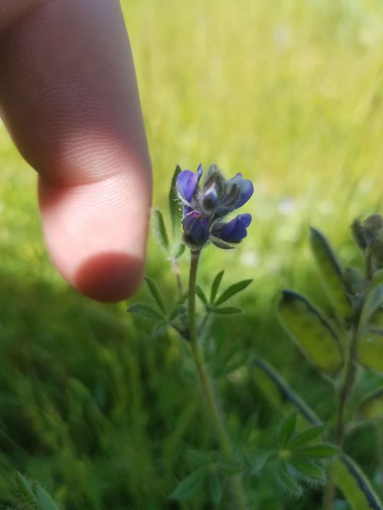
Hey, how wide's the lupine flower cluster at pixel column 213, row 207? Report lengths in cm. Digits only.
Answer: 1.5
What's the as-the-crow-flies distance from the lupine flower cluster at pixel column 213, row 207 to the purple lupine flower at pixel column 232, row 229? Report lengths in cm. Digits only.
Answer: 0.5
